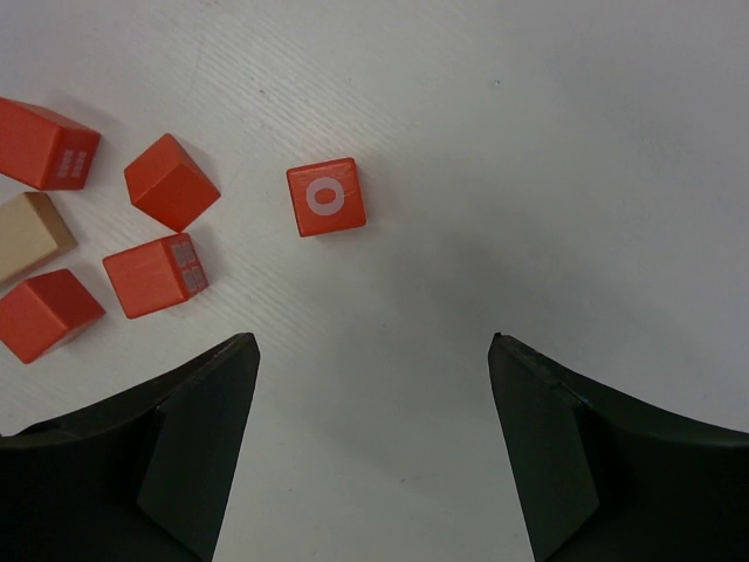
(1) Suppose the picture is spun 180°: on which side of the small red cube near (155, 275) does the tan block near (35, 234) land, left or right?
[a] right
[b] left
Solution: [a] right
(2) If the two vertical halves of the frame changed places, would the tan block near (35, 234) be found to the right of the centre line?
[a] yes
[b] no
Solution: [a] yes
